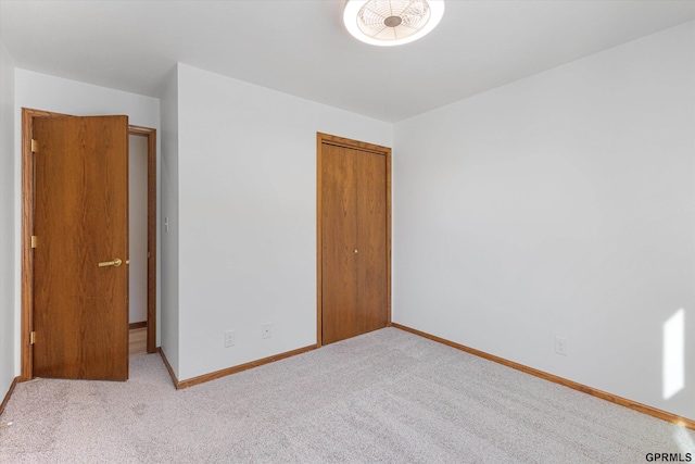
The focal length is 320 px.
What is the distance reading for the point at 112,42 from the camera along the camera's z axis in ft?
6.82

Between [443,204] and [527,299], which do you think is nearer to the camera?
[527,299]

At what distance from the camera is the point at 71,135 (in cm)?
250

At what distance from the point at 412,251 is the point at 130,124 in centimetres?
303

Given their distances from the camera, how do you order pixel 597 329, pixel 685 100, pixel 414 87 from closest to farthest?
1. pixel 685 100
2. pixel 597 329
3. pixel 414 87

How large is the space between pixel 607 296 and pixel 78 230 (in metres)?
3.95

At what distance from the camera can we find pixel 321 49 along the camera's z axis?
2180 mm

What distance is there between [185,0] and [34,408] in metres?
2.69

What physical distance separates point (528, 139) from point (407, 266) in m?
1.76

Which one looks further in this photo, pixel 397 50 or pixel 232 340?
pixel 232 340

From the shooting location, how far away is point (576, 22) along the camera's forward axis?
1895 millimetres

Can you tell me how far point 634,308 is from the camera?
2131 mm

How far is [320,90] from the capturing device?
2.88 m

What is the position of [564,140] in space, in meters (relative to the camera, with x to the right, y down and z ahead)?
(1.64, -0.69, 2.43)

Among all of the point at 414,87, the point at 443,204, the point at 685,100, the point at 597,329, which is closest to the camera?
the point at 685,100

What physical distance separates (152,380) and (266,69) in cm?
256

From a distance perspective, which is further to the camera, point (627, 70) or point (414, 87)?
point (414, 87)

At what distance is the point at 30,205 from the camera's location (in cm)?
249

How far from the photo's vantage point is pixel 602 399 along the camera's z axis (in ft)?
7.32

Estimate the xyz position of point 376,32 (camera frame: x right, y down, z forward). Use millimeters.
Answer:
(154, -1070, 1723)

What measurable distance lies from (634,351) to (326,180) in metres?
2.75

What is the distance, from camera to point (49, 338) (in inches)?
98.7

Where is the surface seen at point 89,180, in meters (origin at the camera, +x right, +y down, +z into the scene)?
(-2.02, -0.40, 2.52)
